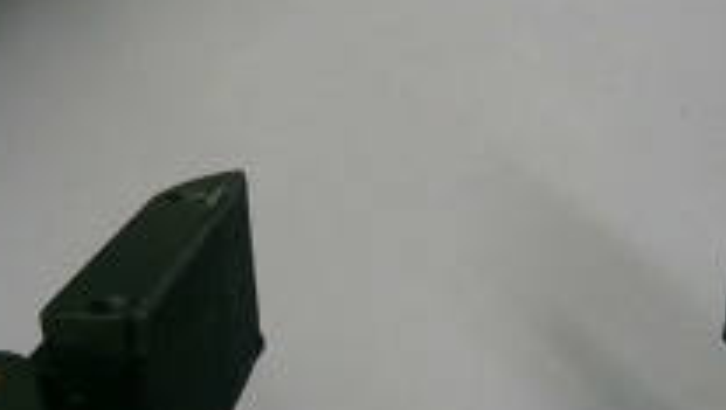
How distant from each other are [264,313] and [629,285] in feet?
0.293

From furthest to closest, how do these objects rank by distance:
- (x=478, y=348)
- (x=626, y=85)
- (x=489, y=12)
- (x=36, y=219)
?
1. (x=36, y=219)
2. (x=489, y=12)
3. (x=626, y=85)
4. (x=478, y=348)

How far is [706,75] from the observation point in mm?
179

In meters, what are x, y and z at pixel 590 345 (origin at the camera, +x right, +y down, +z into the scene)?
(0.048, 0.030, 0.155)

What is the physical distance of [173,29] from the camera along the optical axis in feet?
0.899

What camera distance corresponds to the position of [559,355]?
157 mm

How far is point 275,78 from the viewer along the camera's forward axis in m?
0.239

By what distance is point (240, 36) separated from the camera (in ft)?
0.845

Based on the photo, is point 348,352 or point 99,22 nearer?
point 348,352

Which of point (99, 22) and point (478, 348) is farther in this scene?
point (99, 22)

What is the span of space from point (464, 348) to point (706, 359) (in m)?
0.051

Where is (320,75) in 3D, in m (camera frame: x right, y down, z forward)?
(-0.012, -0.038, 0.232)

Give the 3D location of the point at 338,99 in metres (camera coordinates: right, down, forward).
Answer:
(-0.006, -0.030, 0.224)

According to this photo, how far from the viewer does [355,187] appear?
8.03 inches

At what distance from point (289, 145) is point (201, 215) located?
13.0cm

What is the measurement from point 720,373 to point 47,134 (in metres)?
0.224

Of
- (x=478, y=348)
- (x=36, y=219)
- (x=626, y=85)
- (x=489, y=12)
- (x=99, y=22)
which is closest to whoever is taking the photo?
(x=478, y=348)

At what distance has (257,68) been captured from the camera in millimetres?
245

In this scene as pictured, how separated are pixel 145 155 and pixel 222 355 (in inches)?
6.39

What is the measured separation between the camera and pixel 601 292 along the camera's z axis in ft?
0.527

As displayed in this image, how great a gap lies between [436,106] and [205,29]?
9.9 centimetres

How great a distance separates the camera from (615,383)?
149 mm
